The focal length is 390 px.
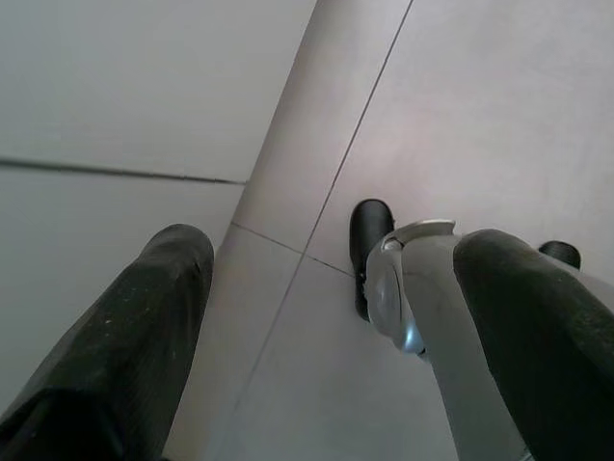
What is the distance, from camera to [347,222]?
2.056 ft

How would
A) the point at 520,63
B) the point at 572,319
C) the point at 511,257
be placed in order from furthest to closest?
the point at 520,63 > the point at 511,257 > the point at 572,319

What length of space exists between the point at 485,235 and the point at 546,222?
593mm

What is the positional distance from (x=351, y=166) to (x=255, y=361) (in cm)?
35.8

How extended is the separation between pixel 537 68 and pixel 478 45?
9.3 cm

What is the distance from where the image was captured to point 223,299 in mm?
657

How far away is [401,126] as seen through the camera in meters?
0.604

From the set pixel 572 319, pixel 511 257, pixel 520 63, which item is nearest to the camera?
pixel 572 319

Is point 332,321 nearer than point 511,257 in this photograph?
No

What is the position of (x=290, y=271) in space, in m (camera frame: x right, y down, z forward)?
(-0.026, 0.067, 0.641)

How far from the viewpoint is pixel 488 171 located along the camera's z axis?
0.596m

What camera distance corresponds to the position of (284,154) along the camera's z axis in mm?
622

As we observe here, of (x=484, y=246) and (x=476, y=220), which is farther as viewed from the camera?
(x=476, y=220)

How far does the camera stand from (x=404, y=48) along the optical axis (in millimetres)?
587

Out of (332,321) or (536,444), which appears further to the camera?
(332,321)

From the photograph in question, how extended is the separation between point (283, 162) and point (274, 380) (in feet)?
1.184

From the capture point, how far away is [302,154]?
0.621 meters

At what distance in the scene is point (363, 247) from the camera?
59.2 centimetres

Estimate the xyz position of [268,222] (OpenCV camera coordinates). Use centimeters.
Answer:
(-6.2, -1.3, 64.0)

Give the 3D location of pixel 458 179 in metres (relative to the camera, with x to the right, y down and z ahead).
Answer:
(0.233, -0.078, 0.603)

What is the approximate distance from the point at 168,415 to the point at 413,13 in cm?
64.5

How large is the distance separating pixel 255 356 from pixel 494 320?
0.621 metres

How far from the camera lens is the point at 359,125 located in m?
0.610
